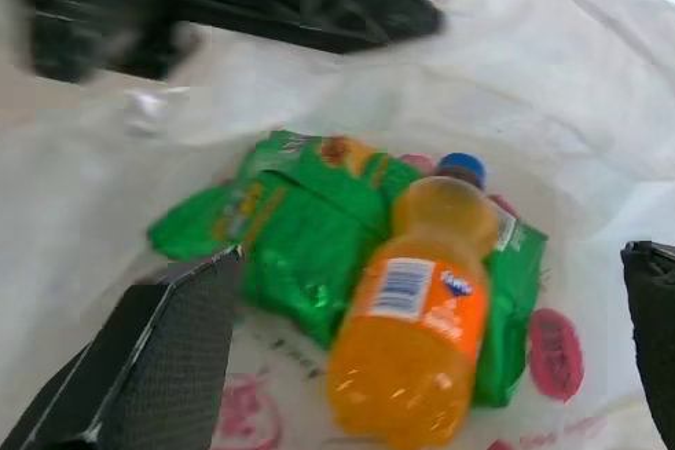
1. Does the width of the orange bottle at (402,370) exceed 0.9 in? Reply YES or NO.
YES
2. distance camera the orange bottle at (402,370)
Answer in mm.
196 mm
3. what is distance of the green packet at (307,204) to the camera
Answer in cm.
26.8 cm
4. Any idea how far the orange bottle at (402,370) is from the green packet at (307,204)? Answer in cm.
10.5 cm
